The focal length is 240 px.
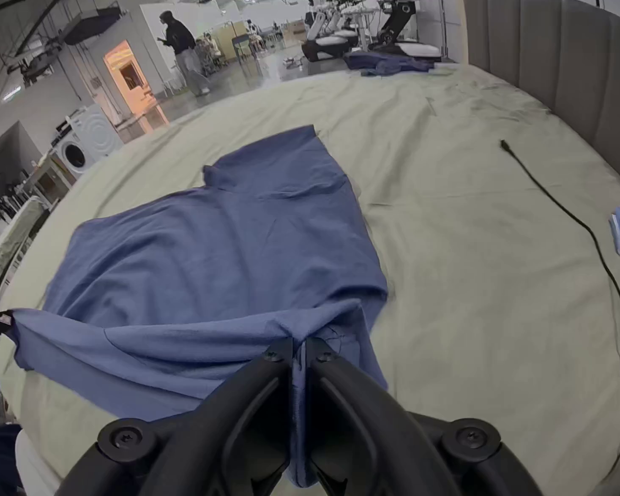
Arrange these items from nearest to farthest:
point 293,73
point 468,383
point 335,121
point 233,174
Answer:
1. point 468,383
2. point 233,174
3. point 335,121
4. point 293,73

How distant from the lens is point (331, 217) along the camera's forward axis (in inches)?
10.34

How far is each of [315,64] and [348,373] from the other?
13.342ft

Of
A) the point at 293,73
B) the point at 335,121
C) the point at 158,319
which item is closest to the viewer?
the point at 158,319

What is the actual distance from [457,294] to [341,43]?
4.005 meters

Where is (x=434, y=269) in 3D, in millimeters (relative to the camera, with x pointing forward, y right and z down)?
(202, 114, 20)

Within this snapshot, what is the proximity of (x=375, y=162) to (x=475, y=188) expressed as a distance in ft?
0.455

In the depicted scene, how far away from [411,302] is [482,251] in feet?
0.313

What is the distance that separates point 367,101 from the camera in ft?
1.535

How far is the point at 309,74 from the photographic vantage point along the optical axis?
257.6cm

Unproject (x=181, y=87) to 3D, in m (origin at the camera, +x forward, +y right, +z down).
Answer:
(4.948, -3.447, -4.364)

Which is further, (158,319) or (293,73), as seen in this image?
(293,73)

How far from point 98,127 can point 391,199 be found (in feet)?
10.826

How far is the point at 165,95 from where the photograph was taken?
5.026 meters

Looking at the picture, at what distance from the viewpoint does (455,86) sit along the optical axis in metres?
0.470

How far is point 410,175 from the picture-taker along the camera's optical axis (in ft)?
0.930

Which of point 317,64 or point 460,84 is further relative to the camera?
point 317,64

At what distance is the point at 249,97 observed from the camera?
2.314ft

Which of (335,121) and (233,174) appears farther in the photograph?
(335,121)

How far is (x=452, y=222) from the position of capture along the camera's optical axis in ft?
0.749

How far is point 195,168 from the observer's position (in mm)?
429

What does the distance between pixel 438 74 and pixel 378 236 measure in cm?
70.3

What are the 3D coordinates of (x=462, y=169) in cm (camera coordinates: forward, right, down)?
(27.3, 20.8, -10.4)
